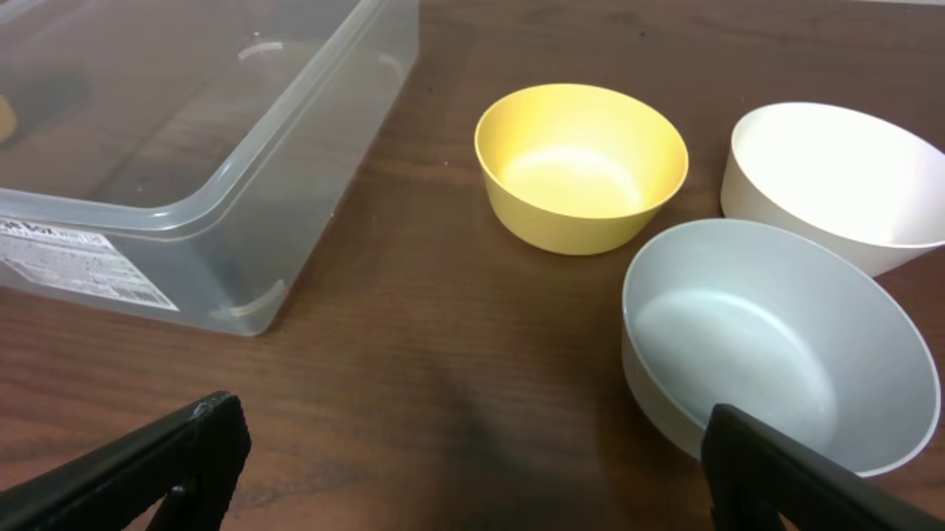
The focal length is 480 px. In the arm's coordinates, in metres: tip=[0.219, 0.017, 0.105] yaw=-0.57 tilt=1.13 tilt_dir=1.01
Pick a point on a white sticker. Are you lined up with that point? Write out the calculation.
White sticker: at (74, 266)
Where the gripper would land, going straight down: below the image
Gap right in the image ≈ -0.166 m
Gap up in the image ≈ 0.090 m
Image right, in the arm's axes = (cos(yaw), sin(yaw)) = (cos(-0.57), sin(-0.57)) = (0.842, -0.540)
Image up, in the arm's axes = (-sin(yaw), cos(yaw)) = (0.540, 0.842)
Move = gap right · image right + gap up · image up = -0.166 · (0.842, -0.540) + 0.090 · (0.540, 0.842) = (-0.091, 0.165) m
New position = tip + move = (0.219, 0.017) + (-0.091, 0.165) = (0.128, 0.182) m
Distance to move = √((-0.091)² + 0.165²) = 0.188 m
Lined up (within 0.02 m)? 0.188 ≥ 0.02, so no
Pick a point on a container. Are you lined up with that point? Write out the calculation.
Container: at (281, 192)
Where the gripper would land, going straight down: below the image
Gap right in the image ≈ -0.084 m
Gap up in the image ≈ 0.123 m
Image right, in the arm's axes = (cos(yaw), sin(yaw)) = (cos(-0.57), sin(-0.57)) = (0.842, -0.540)
Image up, in the arm's axes = (-sin(yaw), cos(yaw)) = (0.540, 0.842)
Move = gap right · image right + gap up · image up = -0.084 · (0.842, -0.540) + 0.123 · (0.540, 0.842) = (-0.004, 0.149) m
New position = tip + move = (0.219, 0.017) + (-0.004, 0.149) = (0.215, 0.166) m
Distance to move = √((-0.004)² + 0.149²) = 0.149 m
Lined up (within 0.02 m)? 0.149 ≥ 0.02, so no
